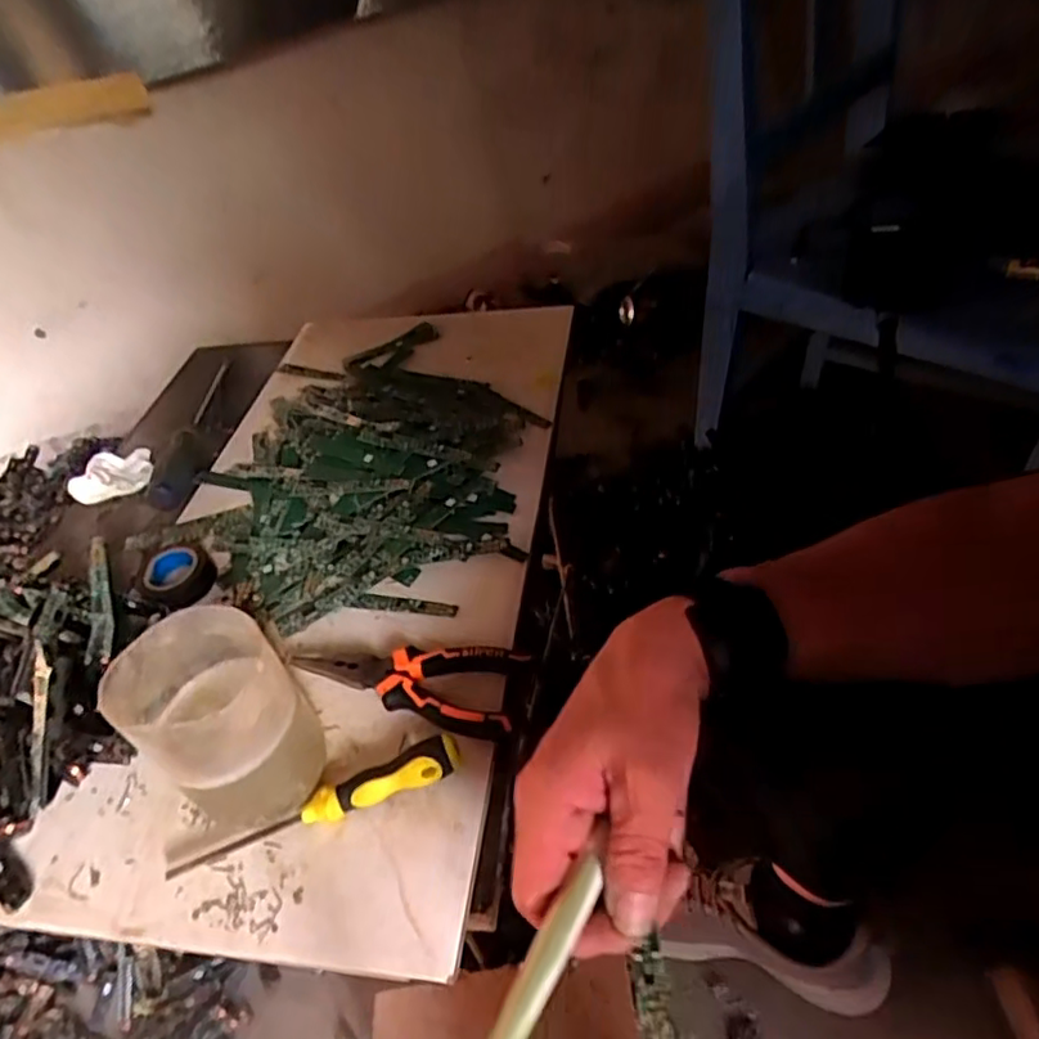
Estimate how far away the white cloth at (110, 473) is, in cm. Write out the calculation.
Edges: (67, 489), (153, 463)
Real size parallel to the image plane ~ 8.1 cm
Apparent size = sqrt((153 - 67)**2 + (489 - 463)**2) = 90 px
Focal length ~ 730 px
Distance = focal length * real size / apparent size = 730 * 8.1 / 90 = 65.7 cm
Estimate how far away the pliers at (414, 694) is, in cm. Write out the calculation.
Edges: (290, 657), (533, 669)
Real size parallel to the image plane ~ 14.9 cm
Apparent size = sqrt((533 - 290)**2 + (669 - 657)**2) = 243 px
Distance = focal length * real size / apparent size = 730 * 14.9 / 243 = 44.8 cm
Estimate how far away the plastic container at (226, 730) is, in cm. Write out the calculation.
Edges: (144, 631), (306, 801)
Real size parallel to the image plane ~ 12.5 cm
Apparent size = sqrt((306 - 144)**2 + (801 - 631)**2) = 235 px
Distance = focal length * real size / apparent size = 730 * 12.5 / 235 = 38.8 cm
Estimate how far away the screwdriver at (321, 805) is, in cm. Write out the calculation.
Edges: (166, 877), (458, 746)
Real size parallel to the image plane ~ 17.2 cm
Apparent size = sqrt((458 - 166)**2 + (877 - 746)**2) = 320 px
Distance = focal length * real size / apparent size = 730 * 17.2 / 320 = 39.2 cm
